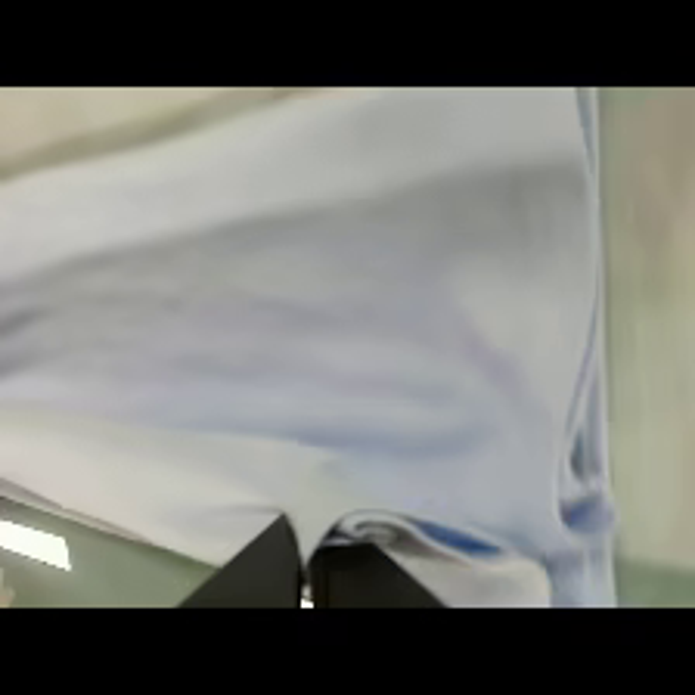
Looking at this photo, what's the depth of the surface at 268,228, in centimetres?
Its depth is about 27 cm.

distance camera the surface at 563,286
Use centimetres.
The depth is 21 cm.

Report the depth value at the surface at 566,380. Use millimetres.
I'd estimate 220 mm.

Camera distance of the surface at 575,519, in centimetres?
The depth is 23 cm.

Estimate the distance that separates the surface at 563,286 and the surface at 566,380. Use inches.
Approximately 1 in.

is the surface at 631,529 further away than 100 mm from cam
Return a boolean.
True

